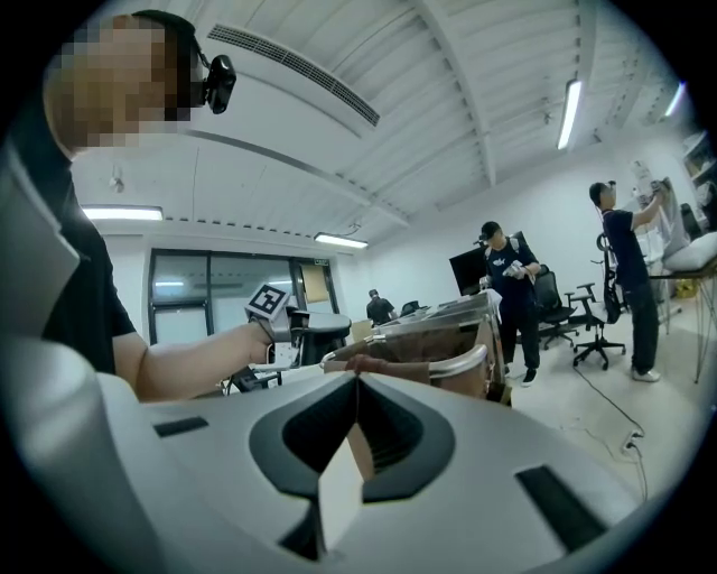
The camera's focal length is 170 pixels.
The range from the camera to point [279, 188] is one hundred ninety-eight centimetres.
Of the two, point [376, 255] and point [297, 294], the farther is point [376, 255].
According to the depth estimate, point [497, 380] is thirty-nine centimetres from the camera.
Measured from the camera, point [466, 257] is two hundred forty-two centimetres away.
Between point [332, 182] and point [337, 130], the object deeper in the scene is point [332, 182].
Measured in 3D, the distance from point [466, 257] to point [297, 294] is three hundred thirty-six centimetres.
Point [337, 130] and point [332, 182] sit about seventy-six centimetres from each other.
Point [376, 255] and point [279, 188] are two hundred seventy-six centimetres apart.
